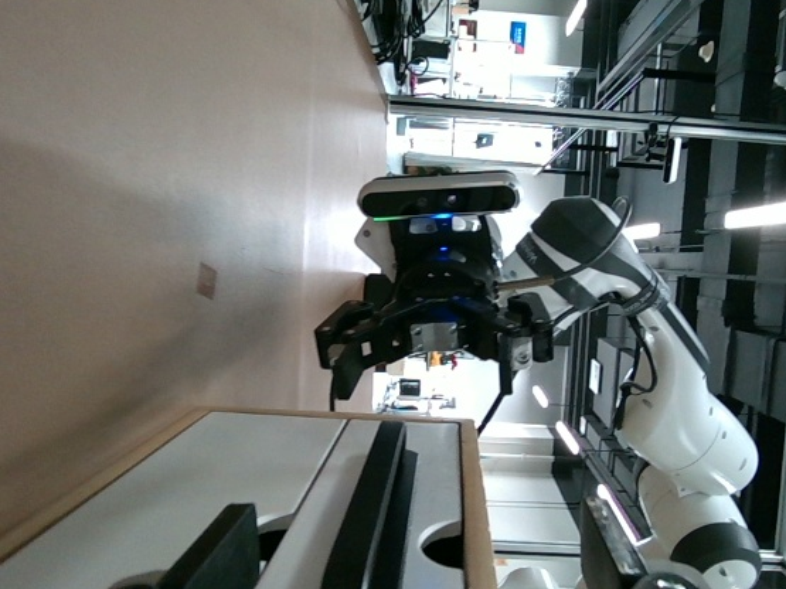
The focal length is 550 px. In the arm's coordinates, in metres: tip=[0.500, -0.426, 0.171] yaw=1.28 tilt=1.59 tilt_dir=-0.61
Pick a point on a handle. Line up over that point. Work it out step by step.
Handle: at (377, 525)
Spot straight below the gripper: left of the image
Offset right in the image: about -0.037 m (measured parallel to the ground, though from here the point appears right of the landing spot)
Offset up in the image: about -0.030 m
Image right, in the arm's axes = (cos(yaw), sin(yaw)) = (cos(1.28), sin(1.28)) = (0.287, 0.958)
Image up, in the arm's axes = (-sin(yaw), cos(yaw)) = (-0.958, 0.287)
Move = offset right * image right + offset up * image up = -0.037 * (0.287, 0.958) + (-0.030) * (-0.958, 0.287) = (0.018, -0.044) m
Target = tip + move = (0.500, -0.426) + (0.018, -0.044) = (0.518, -0.470) m
Length of the move = sqrt(0.018^2 + (-0.044)^2) = 0.048 m
Lined up already (within 0.02 m)? 0.048 >= 0.02, so no
